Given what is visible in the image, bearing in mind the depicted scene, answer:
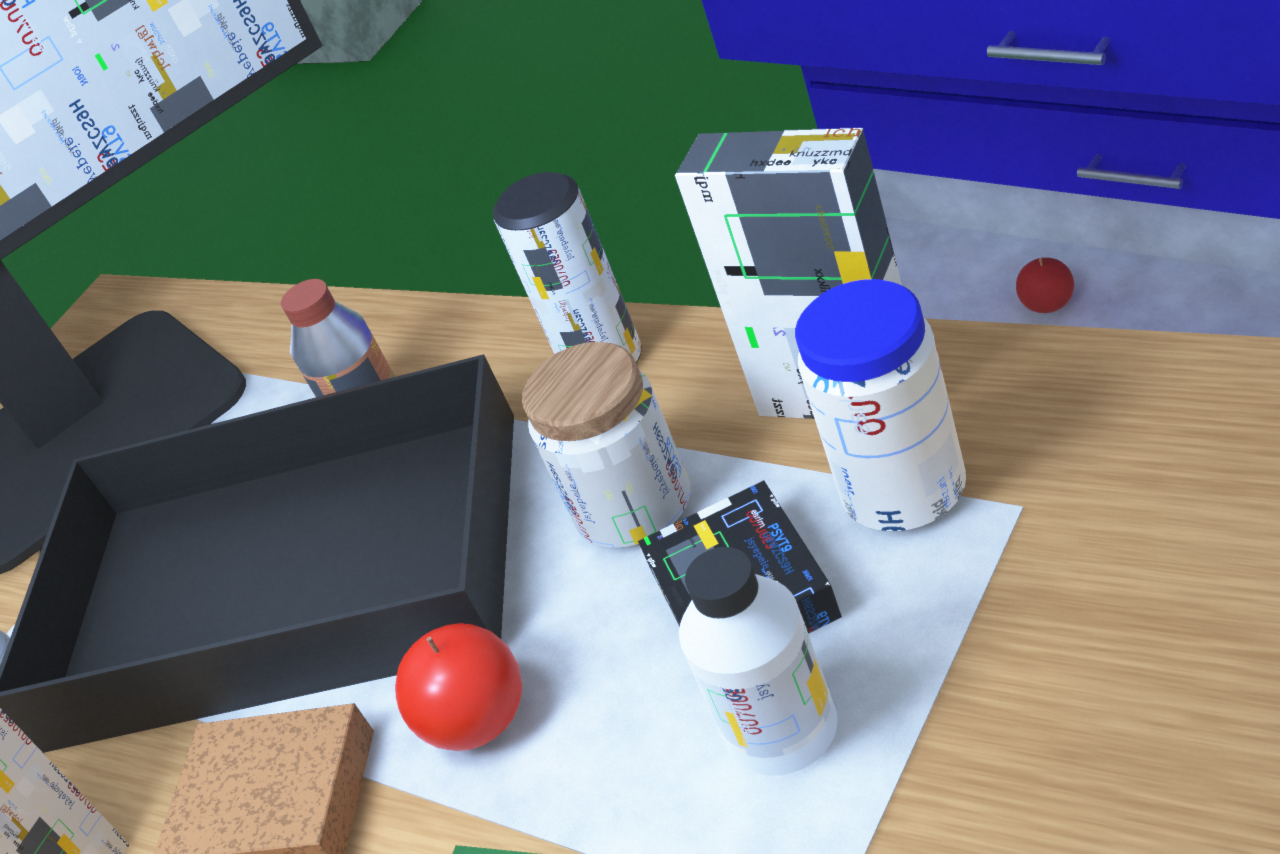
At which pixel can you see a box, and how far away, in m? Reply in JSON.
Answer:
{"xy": [783, 240], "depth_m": 0.820}

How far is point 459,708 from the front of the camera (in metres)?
0.774

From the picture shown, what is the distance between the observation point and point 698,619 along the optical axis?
69.7 cm

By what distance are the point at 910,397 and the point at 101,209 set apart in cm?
266.6

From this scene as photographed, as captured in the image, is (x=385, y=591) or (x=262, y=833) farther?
(x=385, y=591)

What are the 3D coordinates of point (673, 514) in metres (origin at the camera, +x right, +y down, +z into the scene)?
(0.019, 0.048, 0.874)

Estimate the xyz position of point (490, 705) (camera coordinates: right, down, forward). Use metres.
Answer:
(-0.074, 0.137, 0.780)

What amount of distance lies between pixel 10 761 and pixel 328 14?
8.602 ft

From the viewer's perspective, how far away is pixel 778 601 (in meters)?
0.700

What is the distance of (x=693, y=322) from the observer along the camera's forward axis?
3.320 ft

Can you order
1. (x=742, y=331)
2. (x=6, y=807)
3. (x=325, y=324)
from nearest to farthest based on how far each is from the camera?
(x=6, y=807) < (x=742, y=331) < (x=325, y=324)

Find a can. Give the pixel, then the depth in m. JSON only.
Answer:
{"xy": [563, 263], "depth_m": 0.926}

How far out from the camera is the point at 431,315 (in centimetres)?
110.7

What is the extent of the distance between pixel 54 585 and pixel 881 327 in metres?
0.528

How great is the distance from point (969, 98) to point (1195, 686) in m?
1.222

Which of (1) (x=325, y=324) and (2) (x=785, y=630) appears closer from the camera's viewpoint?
(2) (x=785, y=630)

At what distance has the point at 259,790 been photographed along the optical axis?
0.799m

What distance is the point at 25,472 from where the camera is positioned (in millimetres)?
1098

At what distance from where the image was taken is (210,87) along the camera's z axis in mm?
1081
